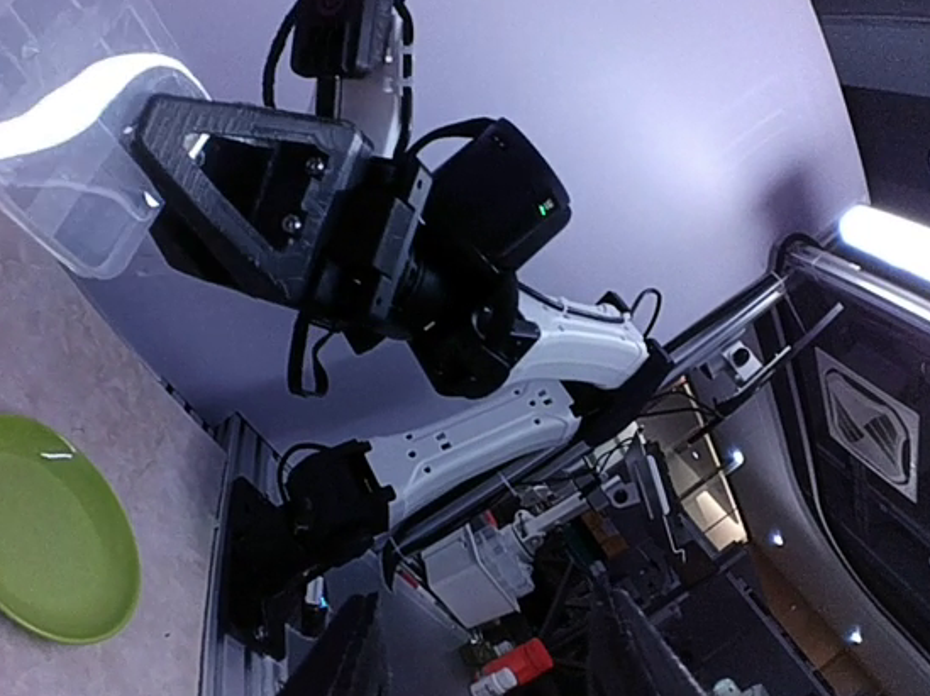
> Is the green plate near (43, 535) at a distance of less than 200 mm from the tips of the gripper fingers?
no
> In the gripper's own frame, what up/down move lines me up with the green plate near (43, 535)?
down 151 mm
